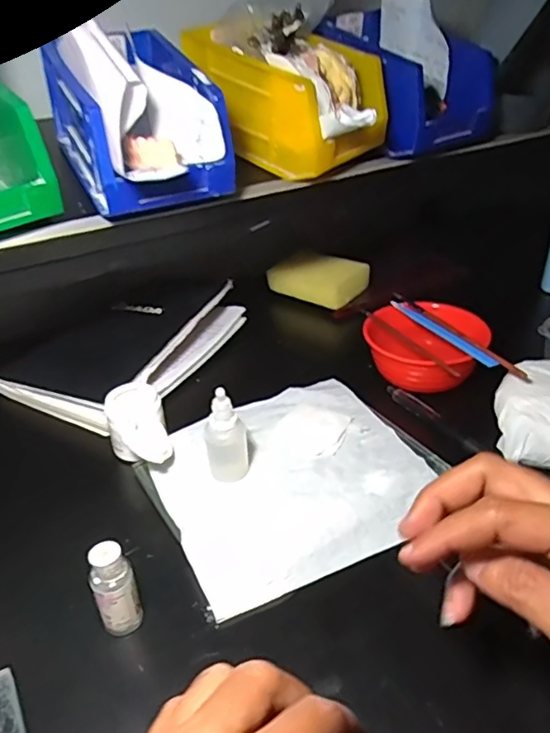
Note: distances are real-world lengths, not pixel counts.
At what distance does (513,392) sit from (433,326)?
0.09m

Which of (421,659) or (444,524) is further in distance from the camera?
(421,659)

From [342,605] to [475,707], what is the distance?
90 mm

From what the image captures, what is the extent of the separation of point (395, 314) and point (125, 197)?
11.37 inches

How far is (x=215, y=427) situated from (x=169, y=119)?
0.772ft

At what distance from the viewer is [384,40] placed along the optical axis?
1.963ft

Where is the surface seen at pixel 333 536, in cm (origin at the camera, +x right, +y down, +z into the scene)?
(3.9, 11.4, 38.9)

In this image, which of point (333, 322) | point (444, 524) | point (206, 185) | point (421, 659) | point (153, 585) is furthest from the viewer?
point (333, 322)

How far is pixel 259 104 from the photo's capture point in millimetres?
485

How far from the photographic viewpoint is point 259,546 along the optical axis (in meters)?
0.39

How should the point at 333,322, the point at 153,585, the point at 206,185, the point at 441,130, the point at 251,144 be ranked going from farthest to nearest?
the point at 333,322 → the point at 441,130 → the point at 251,144 → the point at 206,185 → the point at 153,585

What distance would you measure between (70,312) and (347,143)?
34.0cm

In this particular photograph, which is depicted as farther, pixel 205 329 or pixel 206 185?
pixel 205 329

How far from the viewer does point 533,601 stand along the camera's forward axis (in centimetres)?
24.4

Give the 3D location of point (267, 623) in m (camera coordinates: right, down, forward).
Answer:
(-0.004, 0.155, 0.350)

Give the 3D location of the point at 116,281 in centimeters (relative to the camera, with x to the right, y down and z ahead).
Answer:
(-16.9, -9.1, 61.9)

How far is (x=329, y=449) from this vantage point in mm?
457

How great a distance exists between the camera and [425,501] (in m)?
0.29

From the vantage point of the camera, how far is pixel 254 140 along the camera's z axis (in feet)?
1.67

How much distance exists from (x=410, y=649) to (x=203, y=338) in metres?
0.37

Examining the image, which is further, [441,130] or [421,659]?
[441,130]

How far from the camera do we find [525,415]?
1.444ft

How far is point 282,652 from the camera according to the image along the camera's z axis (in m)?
0.33
